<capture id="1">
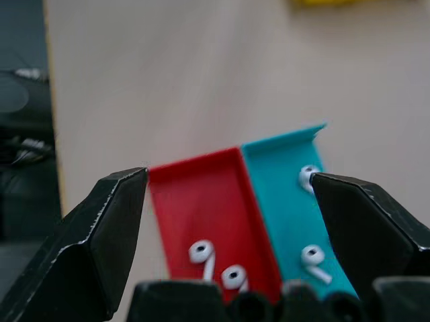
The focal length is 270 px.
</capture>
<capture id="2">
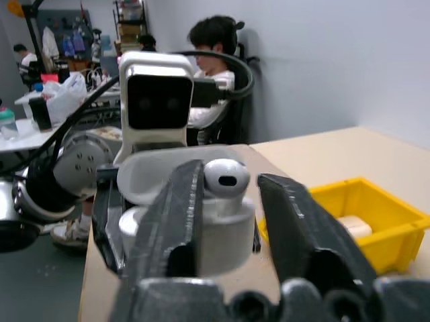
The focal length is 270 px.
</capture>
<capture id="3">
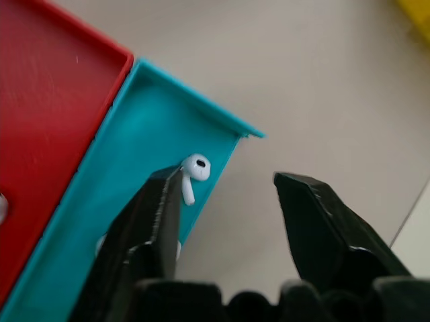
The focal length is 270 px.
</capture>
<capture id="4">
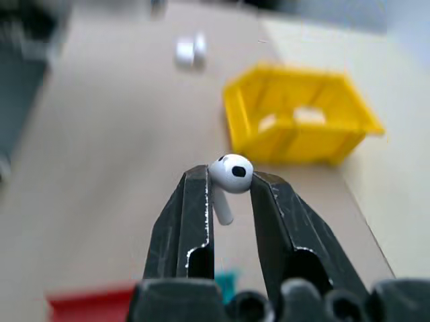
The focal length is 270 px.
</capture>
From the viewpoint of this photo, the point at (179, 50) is 17 in away.
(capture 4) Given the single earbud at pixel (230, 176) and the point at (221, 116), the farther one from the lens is the point at (221, 116).
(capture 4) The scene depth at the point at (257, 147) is 12 in.
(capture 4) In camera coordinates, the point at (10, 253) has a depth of 8 in.
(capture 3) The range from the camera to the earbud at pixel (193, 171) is 6 in.
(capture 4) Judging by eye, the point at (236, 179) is 4 in from the camera.
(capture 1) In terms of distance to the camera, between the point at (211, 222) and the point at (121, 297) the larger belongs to the point at (211, 222).
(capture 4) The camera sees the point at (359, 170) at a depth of 14 in.
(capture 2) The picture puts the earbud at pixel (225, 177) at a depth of 4 in.
